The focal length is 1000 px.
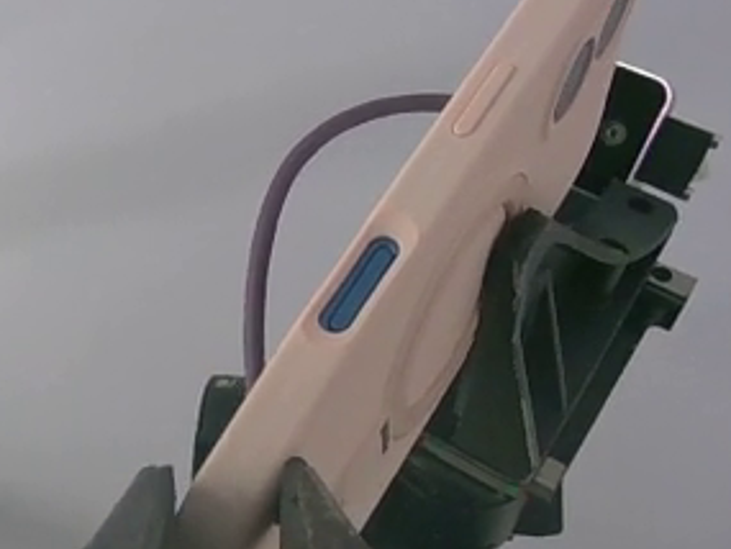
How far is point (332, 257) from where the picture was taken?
0.67m

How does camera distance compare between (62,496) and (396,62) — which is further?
(62,496)

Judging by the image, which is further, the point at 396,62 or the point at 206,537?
the point at 396,62

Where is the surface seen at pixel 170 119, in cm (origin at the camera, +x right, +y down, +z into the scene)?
(-12.9, -10.3, 65.3)

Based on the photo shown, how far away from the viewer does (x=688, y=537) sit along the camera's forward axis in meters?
0.73

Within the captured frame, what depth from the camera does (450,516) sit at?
34.9cm

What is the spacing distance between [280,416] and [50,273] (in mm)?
592

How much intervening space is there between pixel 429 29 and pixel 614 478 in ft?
1.09

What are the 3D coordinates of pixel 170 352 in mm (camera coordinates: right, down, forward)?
(-140, 54, 704)

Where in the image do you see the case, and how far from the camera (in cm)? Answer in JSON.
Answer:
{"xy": [442, 252], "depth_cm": 16.1}

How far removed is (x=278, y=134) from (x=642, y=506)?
1.195 feet

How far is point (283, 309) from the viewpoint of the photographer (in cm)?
68.5

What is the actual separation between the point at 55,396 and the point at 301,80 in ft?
0.97

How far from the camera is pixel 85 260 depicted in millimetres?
686

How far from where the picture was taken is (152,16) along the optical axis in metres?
0.63

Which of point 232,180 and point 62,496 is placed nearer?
point 232,180

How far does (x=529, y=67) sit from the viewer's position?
170mm

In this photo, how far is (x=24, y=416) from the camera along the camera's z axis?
0.73m
